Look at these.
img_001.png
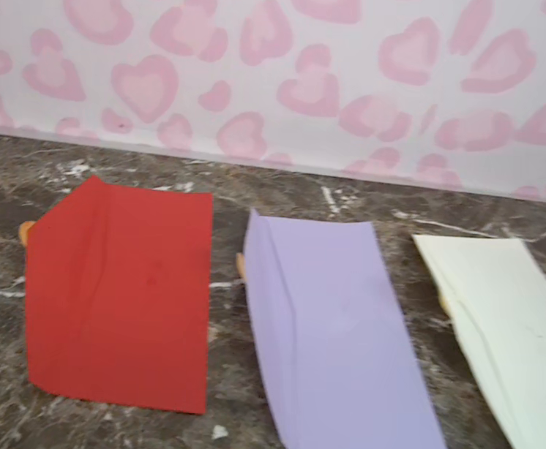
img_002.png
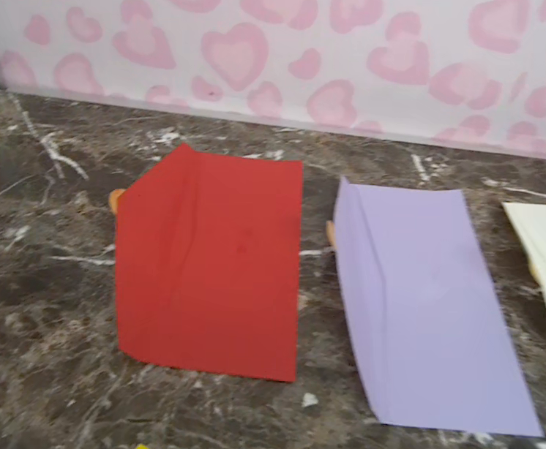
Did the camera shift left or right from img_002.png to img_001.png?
Right.
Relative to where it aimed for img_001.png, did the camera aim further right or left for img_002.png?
Left.
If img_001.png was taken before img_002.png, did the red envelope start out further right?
No.
